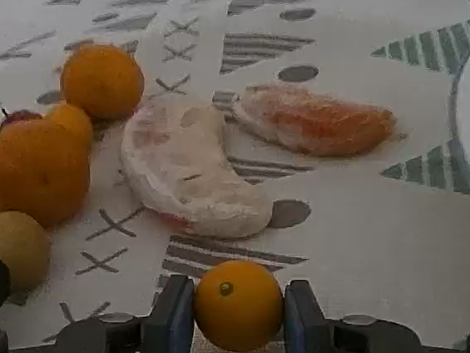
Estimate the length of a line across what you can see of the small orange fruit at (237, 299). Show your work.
Actual span ≈ 2.0 cm
Endpoints: (237, 260), (237, 352)
Apparent span = 352 - 260 = 92 px
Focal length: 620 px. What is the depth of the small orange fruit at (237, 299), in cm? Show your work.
Distance from the camera = focal length · actual span / apparent span = 620 · 2.0 / 92 = 13.5 cm
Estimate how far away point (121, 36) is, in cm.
34.8
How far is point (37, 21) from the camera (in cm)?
41.6
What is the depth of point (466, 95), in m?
0.191
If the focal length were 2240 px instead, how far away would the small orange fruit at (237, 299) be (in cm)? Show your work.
Distance from the camera = focal length · actual span / apparent span = 2240 · 2.0 / 92 = 48.7 cm
